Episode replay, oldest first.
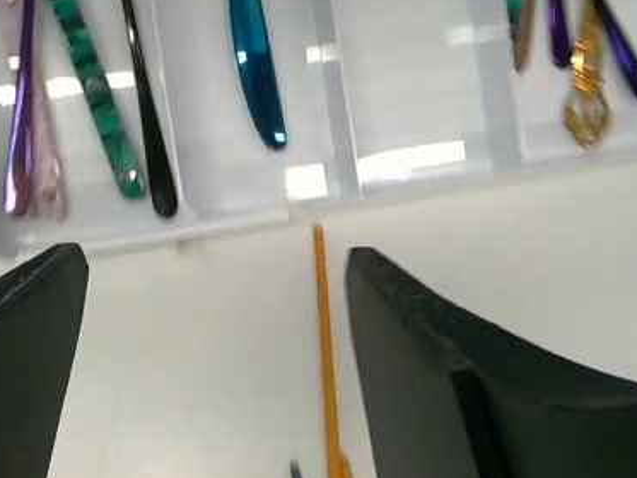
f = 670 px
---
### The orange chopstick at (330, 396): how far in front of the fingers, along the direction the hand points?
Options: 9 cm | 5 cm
5 cm

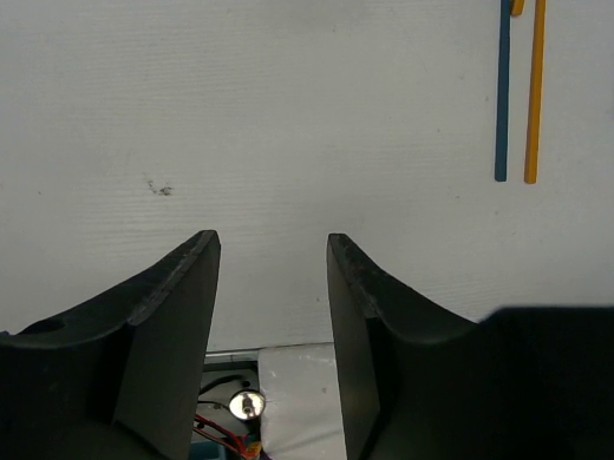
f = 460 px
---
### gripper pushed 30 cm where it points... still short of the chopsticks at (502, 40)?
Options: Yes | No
No

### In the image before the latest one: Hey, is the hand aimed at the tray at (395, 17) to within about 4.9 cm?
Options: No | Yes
No

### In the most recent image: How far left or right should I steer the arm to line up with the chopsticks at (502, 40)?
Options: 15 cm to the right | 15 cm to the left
15 cm to the right

